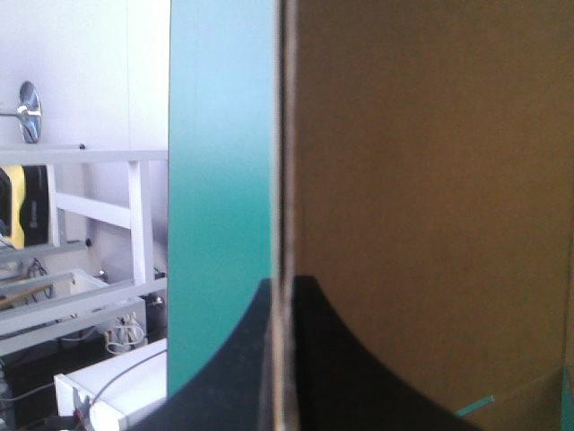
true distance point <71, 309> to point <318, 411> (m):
1.51
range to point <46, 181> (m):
2.18
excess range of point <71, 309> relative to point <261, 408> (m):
1.32
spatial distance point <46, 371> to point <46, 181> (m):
0.87
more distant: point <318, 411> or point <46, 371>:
point <46, 371>
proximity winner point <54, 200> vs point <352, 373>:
point <352, 373>
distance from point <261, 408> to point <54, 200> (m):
2.40
